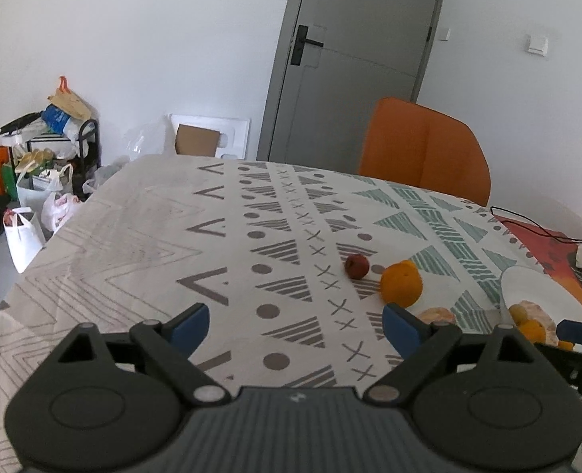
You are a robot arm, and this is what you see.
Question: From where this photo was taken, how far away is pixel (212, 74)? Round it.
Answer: About 141 cm from the camera.

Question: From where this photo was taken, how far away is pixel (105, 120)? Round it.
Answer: About 142 cm from the camera.

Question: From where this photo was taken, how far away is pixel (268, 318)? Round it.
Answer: About 23 cm from the camera.

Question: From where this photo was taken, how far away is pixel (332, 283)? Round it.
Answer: About 28 cm from the camera.

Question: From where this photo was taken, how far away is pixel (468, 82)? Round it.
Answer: About 114 cm from the camera.

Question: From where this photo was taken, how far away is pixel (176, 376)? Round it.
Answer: About 6 cm from the camera.

